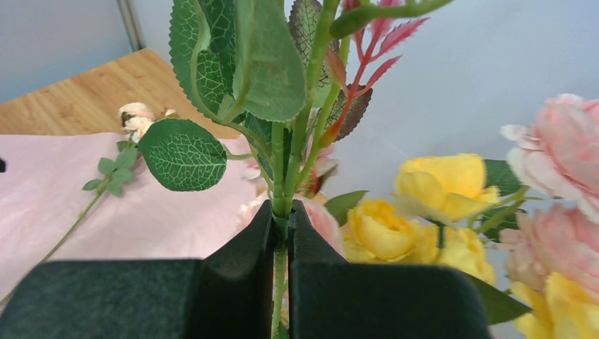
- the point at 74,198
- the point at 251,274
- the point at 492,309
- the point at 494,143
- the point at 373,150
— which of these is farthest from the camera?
the point at 74,198

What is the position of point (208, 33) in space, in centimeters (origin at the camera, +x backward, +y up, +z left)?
(-9.2, 4.1, 2.7)

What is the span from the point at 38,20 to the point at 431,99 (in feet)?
2.675

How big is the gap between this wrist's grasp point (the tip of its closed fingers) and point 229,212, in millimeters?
483

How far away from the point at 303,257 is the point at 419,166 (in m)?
0.109

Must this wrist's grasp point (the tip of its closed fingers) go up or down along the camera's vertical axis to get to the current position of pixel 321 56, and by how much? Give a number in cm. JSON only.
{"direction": "up", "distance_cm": 5.2}

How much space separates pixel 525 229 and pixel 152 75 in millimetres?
846

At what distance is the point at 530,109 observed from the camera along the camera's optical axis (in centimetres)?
32.2

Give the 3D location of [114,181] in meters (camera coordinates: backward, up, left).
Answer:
(-0.580, -0.026, 0.350)

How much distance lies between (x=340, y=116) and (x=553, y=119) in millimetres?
135

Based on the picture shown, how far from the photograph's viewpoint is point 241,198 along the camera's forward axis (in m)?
0.632

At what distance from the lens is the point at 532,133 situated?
175 millimetres

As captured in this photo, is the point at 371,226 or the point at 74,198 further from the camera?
the point at 74,198

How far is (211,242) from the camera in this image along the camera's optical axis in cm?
56.9

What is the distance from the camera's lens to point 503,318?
6.08 inches

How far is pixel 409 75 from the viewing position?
1.271ft

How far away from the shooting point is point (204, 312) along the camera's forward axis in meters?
0.037

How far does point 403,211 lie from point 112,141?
67.1 cm

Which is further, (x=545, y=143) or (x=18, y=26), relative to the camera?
(x=18, y=26)

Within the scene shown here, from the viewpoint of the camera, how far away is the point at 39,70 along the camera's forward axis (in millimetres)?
709

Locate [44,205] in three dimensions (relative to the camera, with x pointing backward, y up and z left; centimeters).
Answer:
(-55.8, -7.1, 46.9)

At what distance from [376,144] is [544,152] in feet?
1.070

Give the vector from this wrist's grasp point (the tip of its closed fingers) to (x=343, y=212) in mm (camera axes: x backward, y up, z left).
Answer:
(-84, -15, -42)

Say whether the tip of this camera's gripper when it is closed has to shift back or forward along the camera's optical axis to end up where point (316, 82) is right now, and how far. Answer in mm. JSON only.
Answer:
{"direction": "back", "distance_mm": 53}

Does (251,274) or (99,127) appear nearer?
(251,274)

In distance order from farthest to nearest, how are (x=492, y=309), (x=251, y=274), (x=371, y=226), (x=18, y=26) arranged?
(x=18, y=26) > (x=371, y=226) > (x=492, y=309) > (x=251, y=274)

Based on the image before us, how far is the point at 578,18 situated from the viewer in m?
0.264
